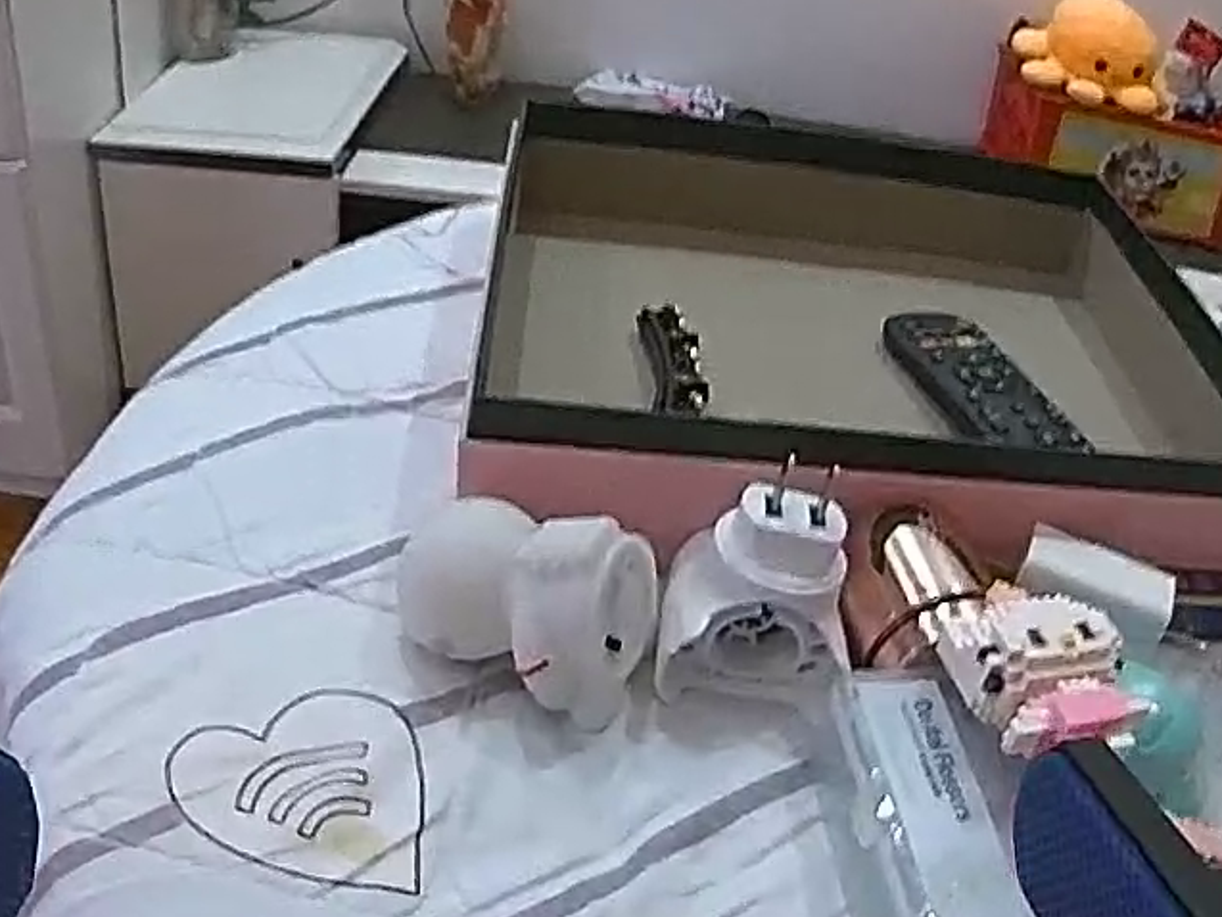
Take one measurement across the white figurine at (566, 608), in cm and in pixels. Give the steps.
Actual size ≈ 6.9 cm
Opposite edges: (417, 532), (648, 650)
Apparent size = √((648 − 417)² + (650 − 532)²) = 259 px
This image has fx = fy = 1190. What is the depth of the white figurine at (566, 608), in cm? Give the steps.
Distance = focal length × actual size / apparent size = 1190 × 6.9 / 259 = 31.7 cm
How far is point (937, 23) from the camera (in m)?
1.46
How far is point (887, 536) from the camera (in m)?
0.33
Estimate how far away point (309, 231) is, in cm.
132.3
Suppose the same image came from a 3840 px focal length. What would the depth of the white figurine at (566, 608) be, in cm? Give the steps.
Distance = focal length × actual size / apparent size = 3840 × 6.9 / 259 = 102.3 cm
